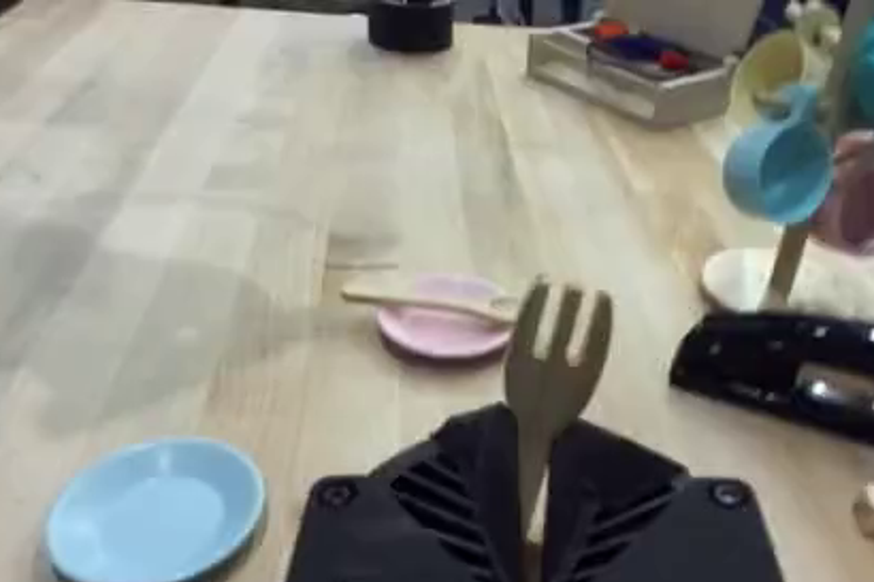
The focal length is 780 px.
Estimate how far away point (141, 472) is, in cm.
32.6
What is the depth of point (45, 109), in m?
0.629
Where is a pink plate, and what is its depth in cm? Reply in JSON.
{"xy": [440, 333], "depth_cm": 42.5}
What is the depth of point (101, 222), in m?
0.497
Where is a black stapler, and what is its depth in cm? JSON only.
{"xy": [851, 376], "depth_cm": 38.2}
